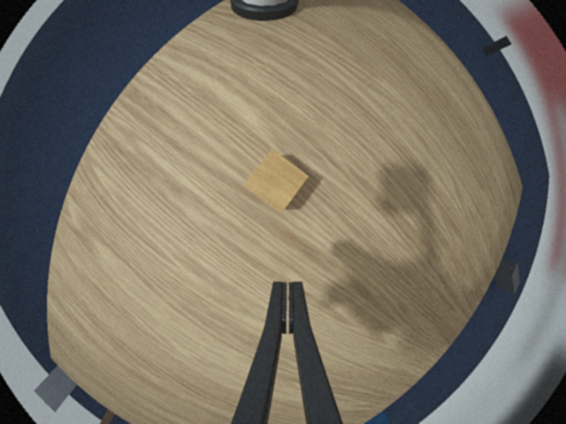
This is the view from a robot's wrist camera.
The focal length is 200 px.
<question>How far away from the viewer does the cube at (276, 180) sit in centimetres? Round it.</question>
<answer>15 cm</answer>
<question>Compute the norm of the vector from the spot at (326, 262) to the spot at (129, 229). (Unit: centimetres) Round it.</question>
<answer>22 cm</answer>
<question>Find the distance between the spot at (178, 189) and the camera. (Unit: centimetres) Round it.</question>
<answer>18 cm</answer>
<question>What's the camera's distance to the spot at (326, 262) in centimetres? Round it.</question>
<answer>20 cm</answer>
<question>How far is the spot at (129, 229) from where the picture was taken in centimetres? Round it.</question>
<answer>18 cm</answer>
